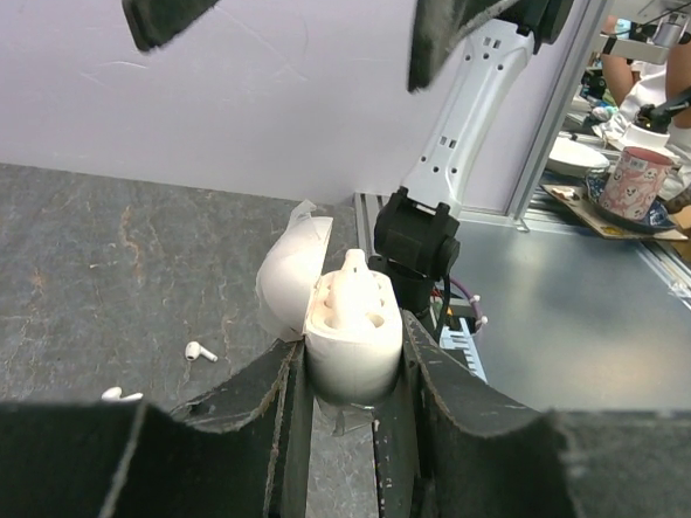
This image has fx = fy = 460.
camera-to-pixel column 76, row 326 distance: 46.8 centimetres.
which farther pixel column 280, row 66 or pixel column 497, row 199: Pixel column 497, row 199.
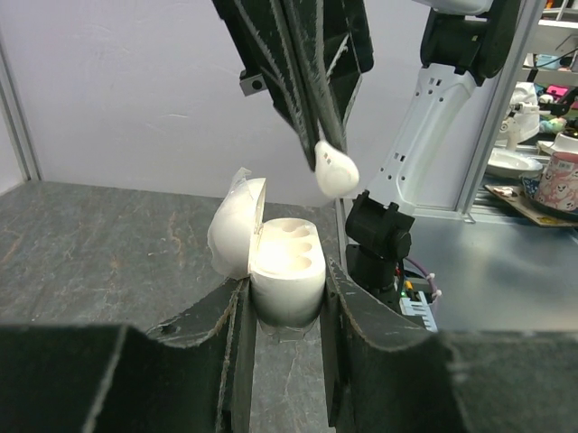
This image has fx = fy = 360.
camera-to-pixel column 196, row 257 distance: 59.9 centimetres.
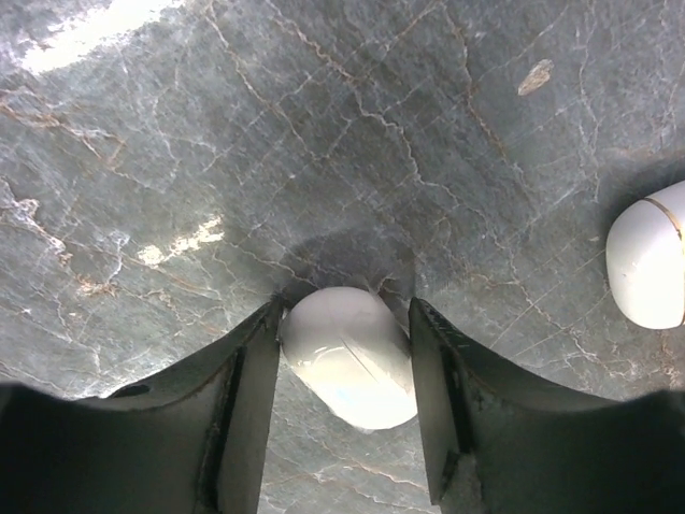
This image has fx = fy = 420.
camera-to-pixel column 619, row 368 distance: 19.0 centimetres.
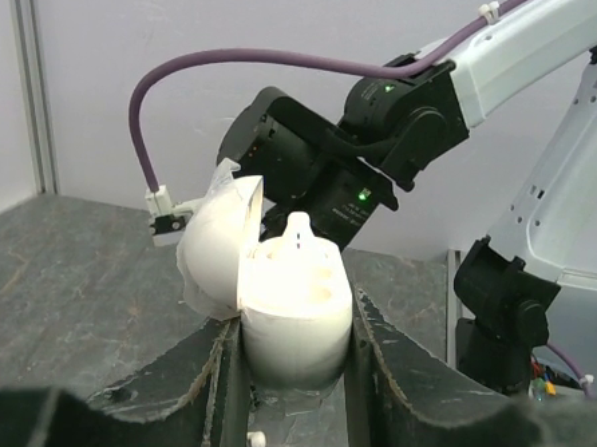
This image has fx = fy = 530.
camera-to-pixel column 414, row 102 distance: 34.8 centimetres.
